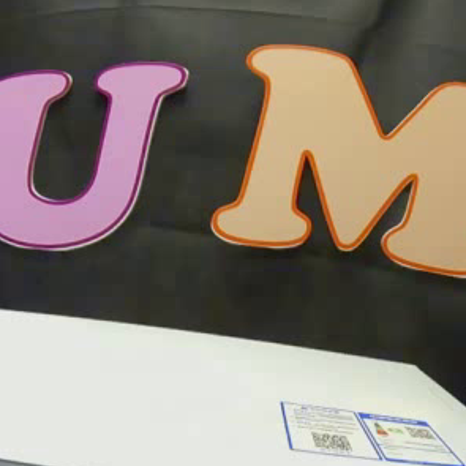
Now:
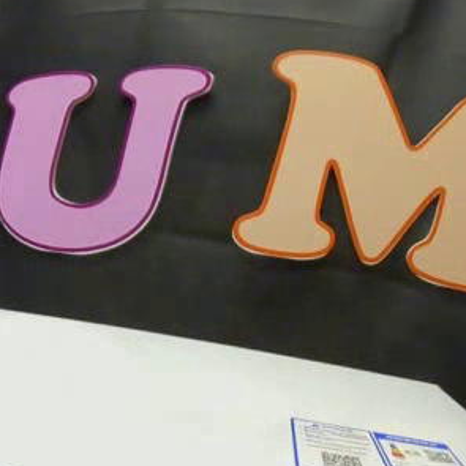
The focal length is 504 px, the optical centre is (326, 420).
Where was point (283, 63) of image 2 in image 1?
[257, 58]
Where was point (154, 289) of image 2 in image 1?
[135, 282]
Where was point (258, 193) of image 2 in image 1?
[235, 185]
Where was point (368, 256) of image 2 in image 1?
[344, 243]
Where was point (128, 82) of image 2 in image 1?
[104, 80]
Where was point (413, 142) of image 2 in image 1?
[385, 132]
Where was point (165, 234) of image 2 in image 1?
[144, 228]
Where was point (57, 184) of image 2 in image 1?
[36, 181]
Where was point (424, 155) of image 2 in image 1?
[396, 144]
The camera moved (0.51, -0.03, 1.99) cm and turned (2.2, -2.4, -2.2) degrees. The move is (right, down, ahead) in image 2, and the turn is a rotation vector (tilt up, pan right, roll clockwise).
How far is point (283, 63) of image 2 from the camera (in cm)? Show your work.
Same point in image 1: (257, 58)
Lens distortion: too large to triangulate
Depth by eye ≈ 46.3 cm
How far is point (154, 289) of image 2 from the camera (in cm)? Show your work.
Same point in image 1: (135, 282)
Lens distortion: too large to triangulate
Depth by eye ≈ 58.3 cm
